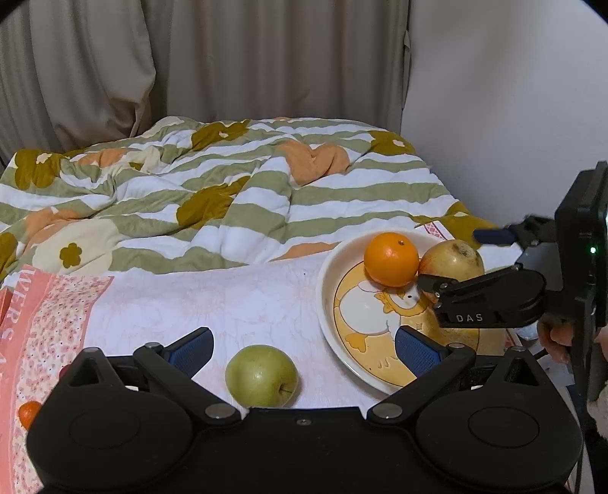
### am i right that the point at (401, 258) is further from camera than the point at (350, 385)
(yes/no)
yes

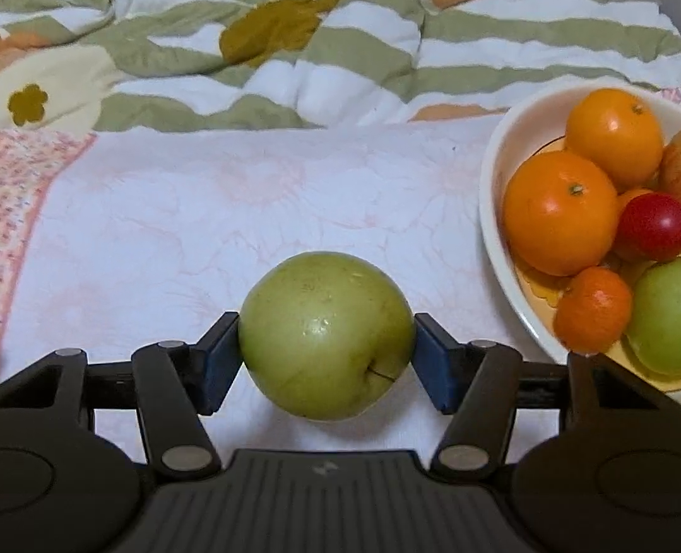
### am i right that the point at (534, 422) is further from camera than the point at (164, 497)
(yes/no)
yes

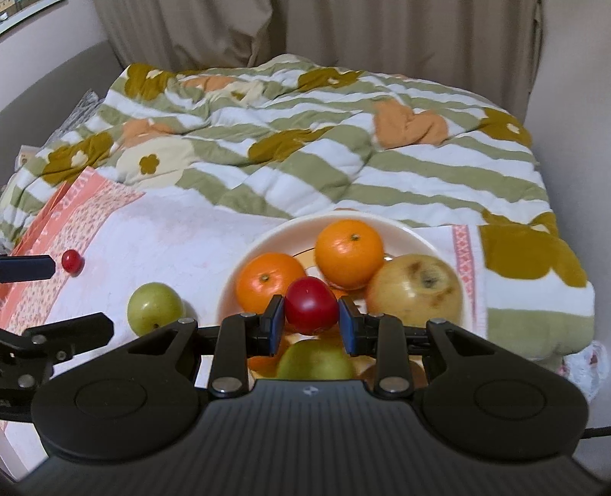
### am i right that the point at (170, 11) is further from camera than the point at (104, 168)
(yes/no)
yes

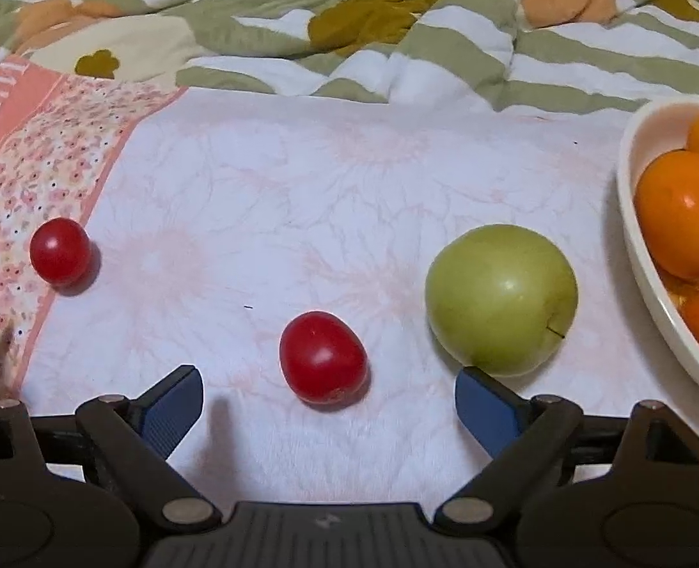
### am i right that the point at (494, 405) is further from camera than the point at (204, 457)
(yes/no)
no

